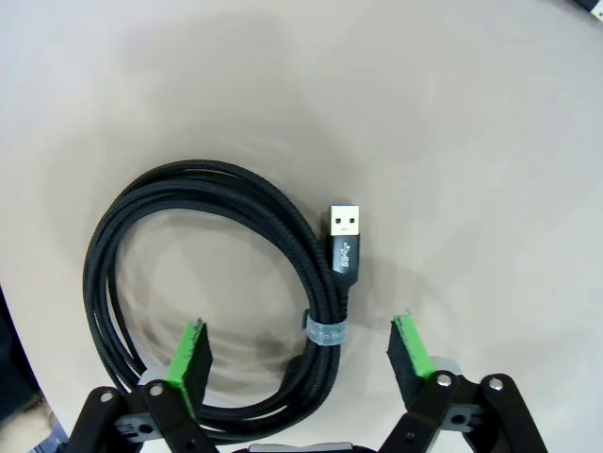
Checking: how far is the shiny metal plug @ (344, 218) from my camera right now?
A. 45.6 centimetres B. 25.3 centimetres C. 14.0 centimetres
C
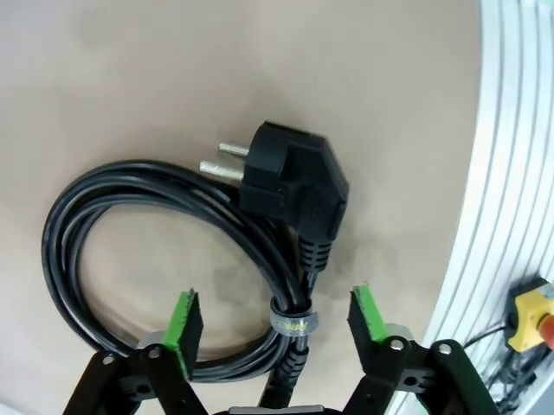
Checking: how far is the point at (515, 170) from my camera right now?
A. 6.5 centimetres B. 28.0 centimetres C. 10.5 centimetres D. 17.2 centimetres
B
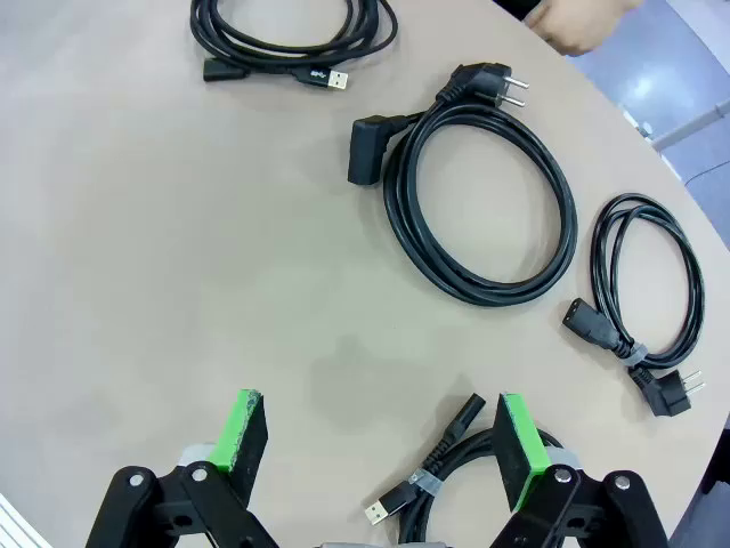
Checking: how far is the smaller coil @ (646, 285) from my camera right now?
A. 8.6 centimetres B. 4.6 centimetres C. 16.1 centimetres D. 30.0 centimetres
D
